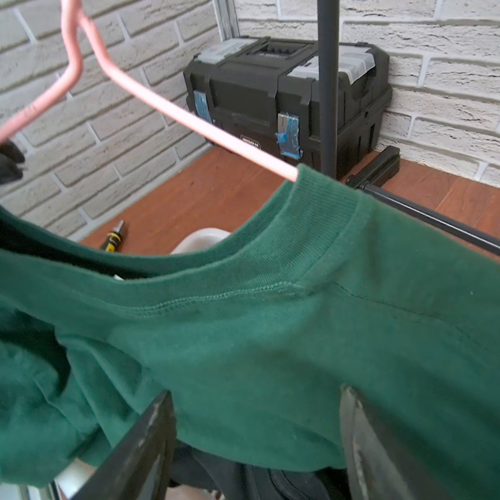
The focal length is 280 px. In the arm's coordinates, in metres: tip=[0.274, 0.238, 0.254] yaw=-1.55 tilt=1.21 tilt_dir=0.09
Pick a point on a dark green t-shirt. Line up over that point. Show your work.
Dark green t-shirt: at (336, 294)
Where the gripper would land: (293, 461)
Gap right in the picture ≈ 0.032 m
Gap up in the picture ≈ 0.041 m
Picture right, in the arm's axes = (cos(yaw), sin(yaw)) = (cos(-1.55), sin(-1.55)) = (0.021, -1.000)
Picture up, in the arm's axes = (-sin(yaw), cos(yaw)) = (1.000, 0.021)
Move = gap right · picture right + gap up · picture up = 0.032 · (0.021, -1.000) + 0.041 · (1.000, 0.021) = (0.042, -0.031) m
New position = tip + move = (0.274, 0.238) + (0.042, -0.031) = (0.316, 0.207) m
Distance to move = √(0.042² + (-0.031)²) = 0.052 m
Lined up before the move (within 0.02 m)? 0.052 ≥ 0.02, so no
